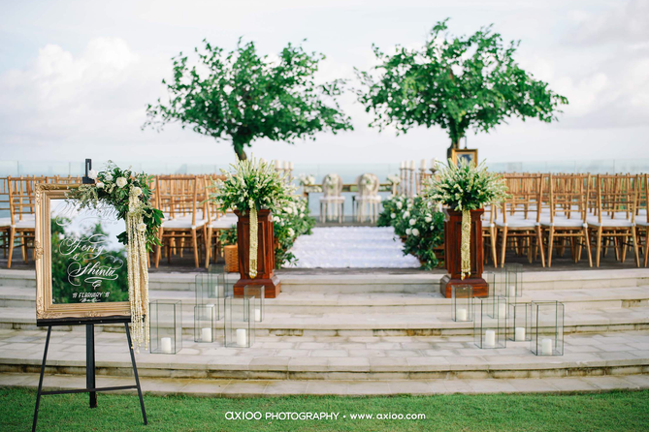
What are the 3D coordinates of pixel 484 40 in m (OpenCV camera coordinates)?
(3.30, -3.63, 11.56)

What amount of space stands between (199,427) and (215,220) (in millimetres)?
4928

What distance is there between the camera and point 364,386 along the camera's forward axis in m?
4.37

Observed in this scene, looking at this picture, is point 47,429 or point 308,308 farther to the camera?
point 308,308

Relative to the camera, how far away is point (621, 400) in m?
4.06

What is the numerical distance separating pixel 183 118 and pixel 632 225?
366 inches

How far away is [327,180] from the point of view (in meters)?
14.2

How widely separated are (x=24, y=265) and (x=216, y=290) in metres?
3.28

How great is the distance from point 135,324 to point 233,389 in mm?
1083

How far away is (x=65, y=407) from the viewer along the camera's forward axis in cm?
399

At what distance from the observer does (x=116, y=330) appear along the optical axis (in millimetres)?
5624

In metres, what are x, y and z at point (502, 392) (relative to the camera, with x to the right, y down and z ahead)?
(1.33, 1.33, 4.20)

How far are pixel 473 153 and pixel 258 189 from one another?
11.8 feet

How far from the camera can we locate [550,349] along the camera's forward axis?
15.7 ft

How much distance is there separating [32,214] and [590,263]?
806 cm

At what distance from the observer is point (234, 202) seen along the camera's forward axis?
6.07m

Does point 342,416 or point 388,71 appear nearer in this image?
point 342,416

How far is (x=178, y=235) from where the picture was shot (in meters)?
7.52

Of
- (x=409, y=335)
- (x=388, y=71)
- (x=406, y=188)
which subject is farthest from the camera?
(x=406, y=188)

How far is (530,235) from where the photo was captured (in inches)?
299

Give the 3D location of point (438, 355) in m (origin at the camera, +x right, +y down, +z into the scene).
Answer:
(0.98, 1.20, 4.80)

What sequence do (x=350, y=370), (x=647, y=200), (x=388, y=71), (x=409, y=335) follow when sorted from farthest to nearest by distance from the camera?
(x=388, y=71), (x=647, y=200), (x=409, y=335), (x=350, y=370)

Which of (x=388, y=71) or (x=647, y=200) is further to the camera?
(x=388, y=71)
